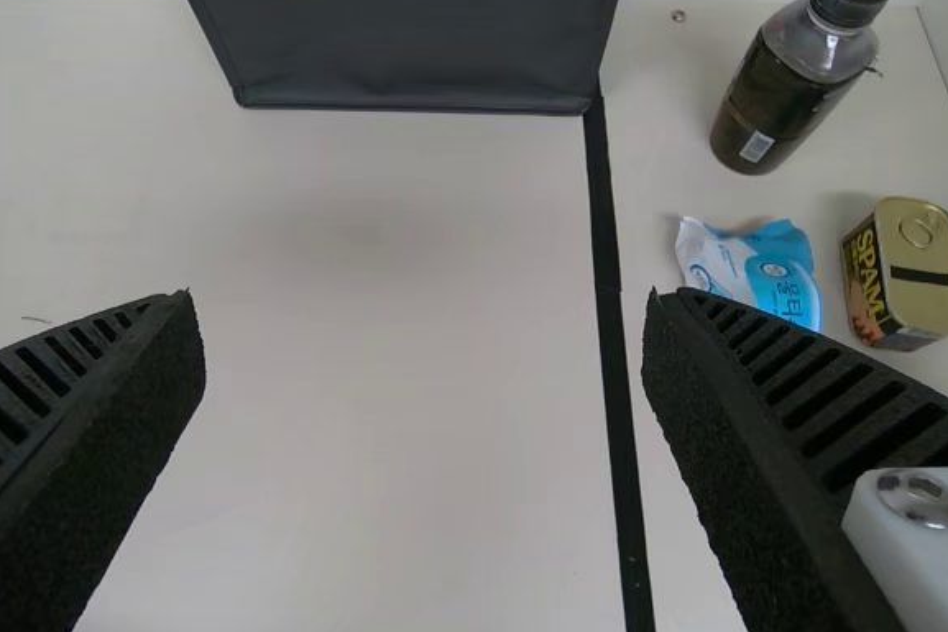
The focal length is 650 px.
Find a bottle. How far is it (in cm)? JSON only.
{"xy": [789, 89], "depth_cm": 43.9}
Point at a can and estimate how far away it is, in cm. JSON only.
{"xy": [911, 276], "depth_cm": 44.2}
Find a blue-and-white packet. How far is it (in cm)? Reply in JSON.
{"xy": [764, 270], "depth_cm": 42.8}
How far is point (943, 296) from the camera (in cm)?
43.6
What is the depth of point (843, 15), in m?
0.40
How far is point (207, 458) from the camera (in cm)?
42.0
